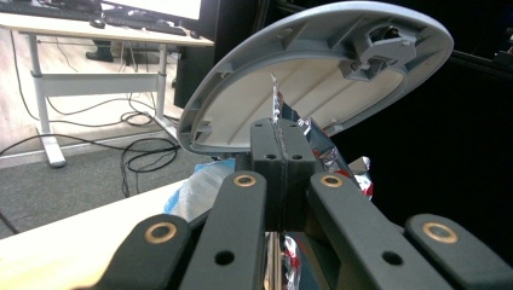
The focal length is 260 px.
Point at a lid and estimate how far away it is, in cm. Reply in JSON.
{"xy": [350, 53], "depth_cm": 15.6}
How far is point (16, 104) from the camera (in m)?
1.849
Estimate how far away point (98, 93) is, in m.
1.721
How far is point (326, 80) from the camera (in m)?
0.198
